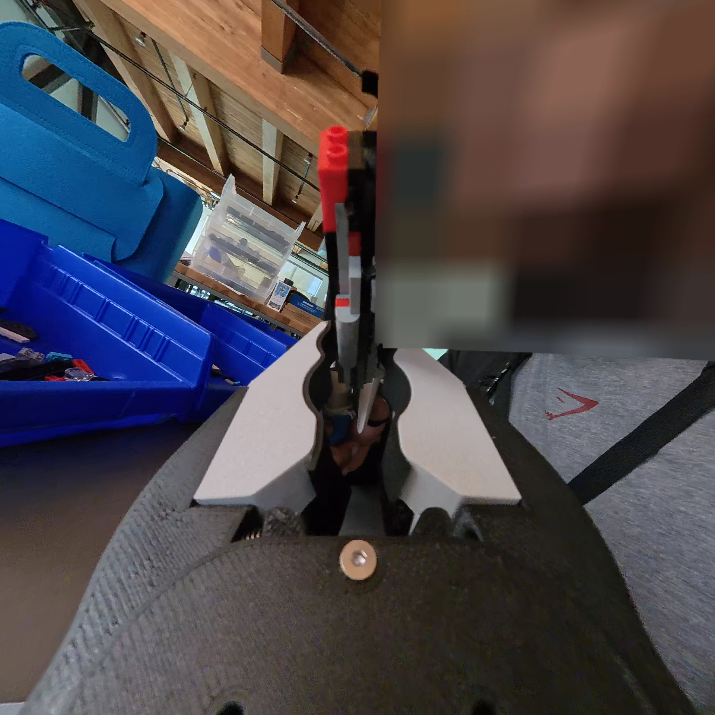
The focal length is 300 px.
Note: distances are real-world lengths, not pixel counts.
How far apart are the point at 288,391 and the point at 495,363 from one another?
1.015 feet

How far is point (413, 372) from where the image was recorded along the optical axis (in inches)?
3.92

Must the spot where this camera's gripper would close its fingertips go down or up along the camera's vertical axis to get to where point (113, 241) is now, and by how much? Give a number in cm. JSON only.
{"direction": "up", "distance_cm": 15.4}

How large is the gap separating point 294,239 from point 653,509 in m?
1.753

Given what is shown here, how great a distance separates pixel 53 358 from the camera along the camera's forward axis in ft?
0.973

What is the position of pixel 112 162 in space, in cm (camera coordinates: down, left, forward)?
(-27.4, 34.5, 42.2)

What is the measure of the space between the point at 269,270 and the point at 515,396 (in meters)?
1.546

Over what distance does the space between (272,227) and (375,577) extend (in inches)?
71.84

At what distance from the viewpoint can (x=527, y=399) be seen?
276 mm

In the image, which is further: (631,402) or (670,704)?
(631,402)

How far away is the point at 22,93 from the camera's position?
0.374 metres

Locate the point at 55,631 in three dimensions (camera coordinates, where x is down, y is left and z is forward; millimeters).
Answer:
(111, 123, 122)

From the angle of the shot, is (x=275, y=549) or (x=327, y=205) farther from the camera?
(x=327, y=205)

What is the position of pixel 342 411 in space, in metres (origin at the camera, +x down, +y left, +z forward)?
(0.040, 0.011, 0.221)

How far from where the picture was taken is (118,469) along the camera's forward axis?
218 millimetres

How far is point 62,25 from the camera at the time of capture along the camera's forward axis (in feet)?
12.353

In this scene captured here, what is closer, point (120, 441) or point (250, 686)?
point (250, 686)

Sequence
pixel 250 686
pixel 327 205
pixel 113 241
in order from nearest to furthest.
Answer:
1. pixel 250 686
2. pixel 327 205
3. pixel 113 241

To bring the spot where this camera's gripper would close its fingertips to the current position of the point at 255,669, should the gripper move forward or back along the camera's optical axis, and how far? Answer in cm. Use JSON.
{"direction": "back", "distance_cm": 11.3}

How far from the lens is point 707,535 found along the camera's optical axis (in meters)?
0.147

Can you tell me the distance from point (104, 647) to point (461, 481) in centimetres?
6.6

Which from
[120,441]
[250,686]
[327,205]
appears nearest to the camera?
[250,686]

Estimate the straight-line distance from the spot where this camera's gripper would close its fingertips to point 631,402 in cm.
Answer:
19.0

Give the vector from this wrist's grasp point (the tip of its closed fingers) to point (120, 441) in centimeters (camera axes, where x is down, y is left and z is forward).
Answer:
(8.6, 19.5, 9.4)

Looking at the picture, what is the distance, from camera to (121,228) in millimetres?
442

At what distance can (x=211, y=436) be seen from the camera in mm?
78

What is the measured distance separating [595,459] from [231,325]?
0.544 meters
